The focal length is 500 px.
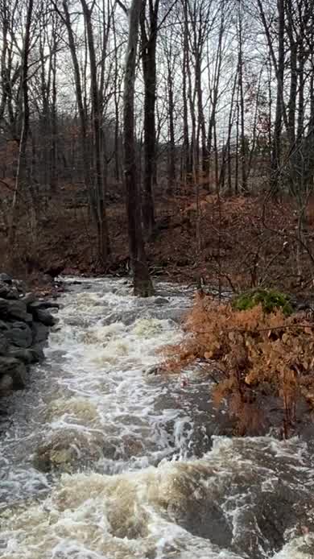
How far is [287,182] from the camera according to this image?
4315mm

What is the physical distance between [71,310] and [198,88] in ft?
53.9

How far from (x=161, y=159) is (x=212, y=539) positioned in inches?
1178

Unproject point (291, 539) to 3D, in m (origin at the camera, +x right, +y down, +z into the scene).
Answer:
(1.10, 2.12, 4.17)

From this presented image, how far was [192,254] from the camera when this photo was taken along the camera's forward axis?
1466 cm

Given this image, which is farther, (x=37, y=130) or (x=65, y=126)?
(x=65, y=126)

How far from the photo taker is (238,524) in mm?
4346

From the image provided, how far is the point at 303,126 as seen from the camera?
3766 mm

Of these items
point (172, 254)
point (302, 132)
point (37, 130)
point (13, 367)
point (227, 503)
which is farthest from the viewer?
point (37, 130)

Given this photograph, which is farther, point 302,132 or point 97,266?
point 97,266

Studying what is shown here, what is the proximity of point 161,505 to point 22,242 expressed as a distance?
11.6 metres

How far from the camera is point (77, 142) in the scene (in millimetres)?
30833

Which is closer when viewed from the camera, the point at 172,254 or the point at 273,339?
the point at 273,339

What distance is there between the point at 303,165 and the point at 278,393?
11.8ft

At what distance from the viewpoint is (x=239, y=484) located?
192 inches

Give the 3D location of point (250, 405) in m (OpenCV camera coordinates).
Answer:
(1.17, 1.56, 6.27)

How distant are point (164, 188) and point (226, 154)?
11.7ft

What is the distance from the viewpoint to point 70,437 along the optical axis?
19.0 feet

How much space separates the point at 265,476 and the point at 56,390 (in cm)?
333

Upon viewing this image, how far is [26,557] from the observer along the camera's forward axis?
400 cm

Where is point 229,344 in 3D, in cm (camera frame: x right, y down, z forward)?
(109, 96, 752)

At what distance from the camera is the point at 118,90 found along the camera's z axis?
21.8 m

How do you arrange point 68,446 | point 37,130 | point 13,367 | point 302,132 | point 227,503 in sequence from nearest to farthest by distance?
point 302,132, point 227,503, point 68,446, point 13,367, point 37,130
